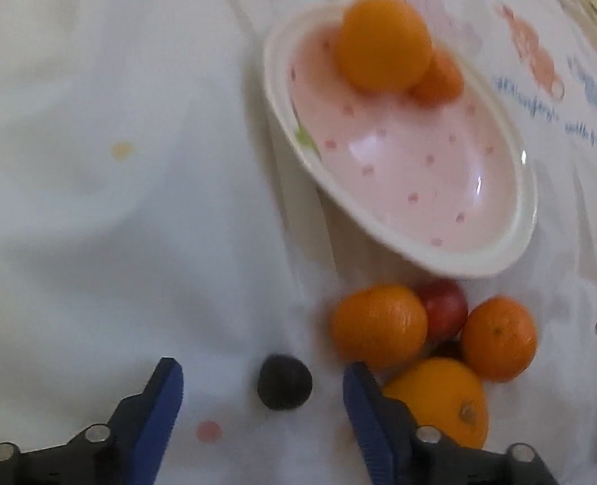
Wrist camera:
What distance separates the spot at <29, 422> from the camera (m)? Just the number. 0.090
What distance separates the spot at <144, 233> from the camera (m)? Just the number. 0.124
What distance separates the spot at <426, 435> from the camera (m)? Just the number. 0.073
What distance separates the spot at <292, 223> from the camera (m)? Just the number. 0.155
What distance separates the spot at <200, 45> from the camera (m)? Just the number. 0.161
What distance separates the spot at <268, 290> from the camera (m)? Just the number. 0.144
